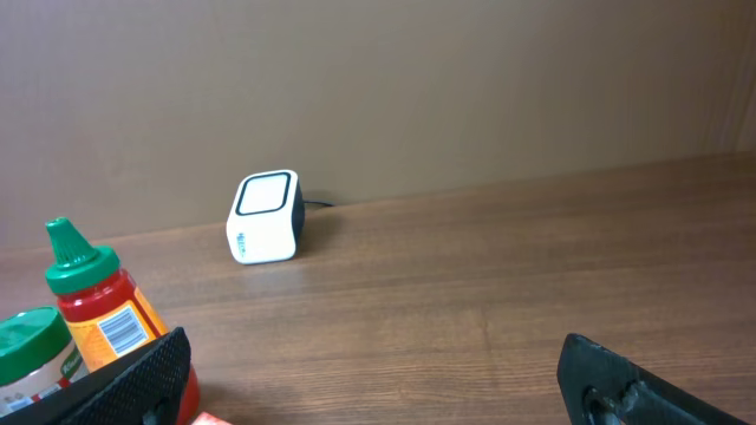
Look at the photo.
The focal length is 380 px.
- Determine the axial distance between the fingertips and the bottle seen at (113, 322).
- 128 millimeters
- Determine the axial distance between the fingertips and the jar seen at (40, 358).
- 143 millimeters
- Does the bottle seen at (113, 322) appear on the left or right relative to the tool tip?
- left
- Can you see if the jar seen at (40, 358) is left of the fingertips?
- yes
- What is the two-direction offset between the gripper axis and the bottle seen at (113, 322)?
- left: 175 millimeters, then down: 103 millimeters
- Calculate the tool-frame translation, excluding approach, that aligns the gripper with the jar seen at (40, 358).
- left: 255 millimeters, then down: 151 millimeters
